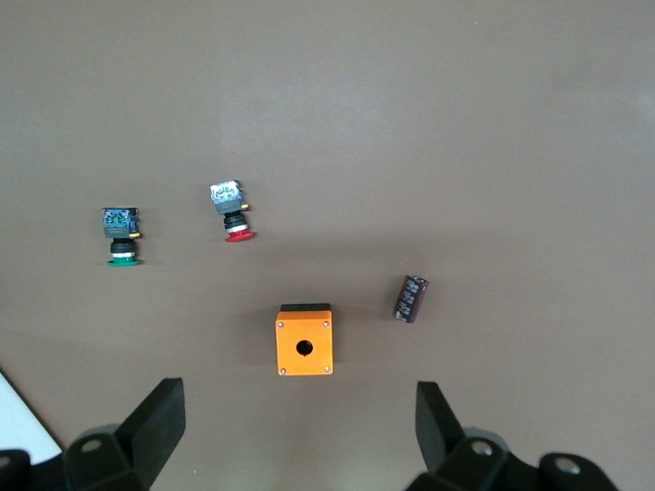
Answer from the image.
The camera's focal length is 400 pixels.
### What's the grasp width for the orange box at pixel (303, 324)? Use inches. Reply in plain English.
From the image, the width of the orange box at pixel (303, 324) is estimated at 2.8 inches.

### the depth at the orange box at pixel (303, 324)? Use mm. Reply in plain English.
In this image, the depth of the orange box at pixel (303, 324) is roughly 512 millimeters.

